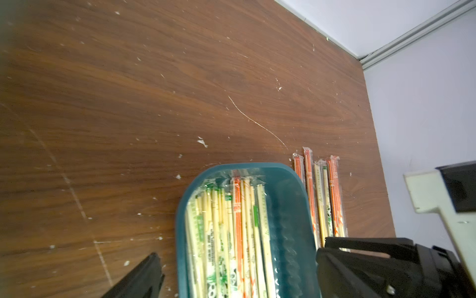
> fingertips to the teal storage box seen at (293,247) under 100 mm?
no
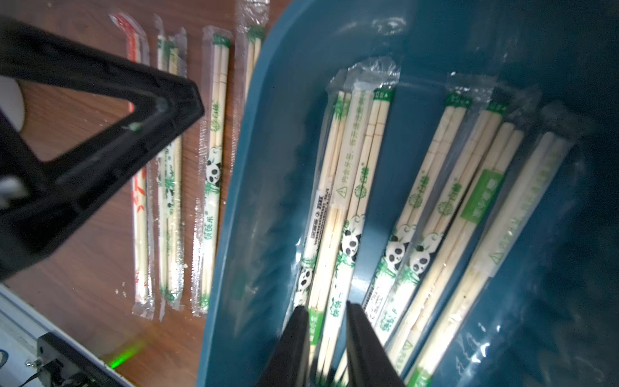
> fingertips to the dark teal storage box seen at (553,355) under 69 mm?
no
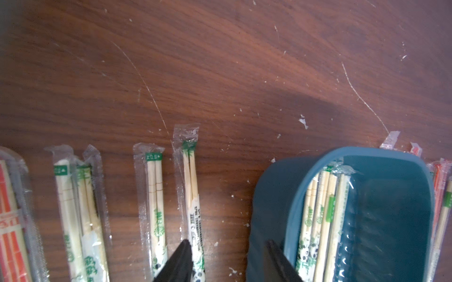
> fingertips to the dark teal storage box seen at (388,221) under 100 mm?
no
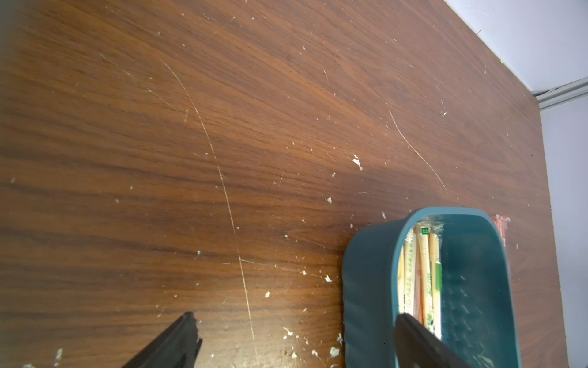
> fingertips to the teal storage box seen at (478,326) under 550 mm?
yes
